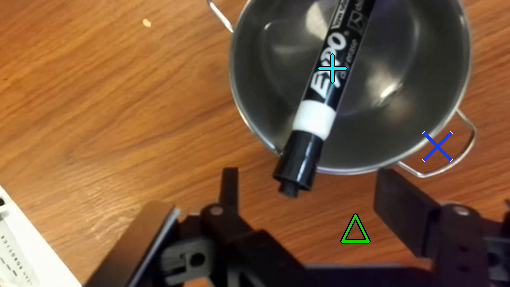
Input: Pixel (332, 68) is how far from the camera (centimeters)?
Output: 16.1 centimetres
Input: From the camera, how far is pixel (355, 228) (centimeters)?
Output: 25.3 centimetres
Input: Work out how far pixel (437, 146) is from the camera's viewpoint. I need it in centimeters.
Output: 22.3 centimetres
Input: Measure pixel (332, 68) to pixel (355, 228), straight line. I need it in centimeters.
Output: 13.7 centimetres
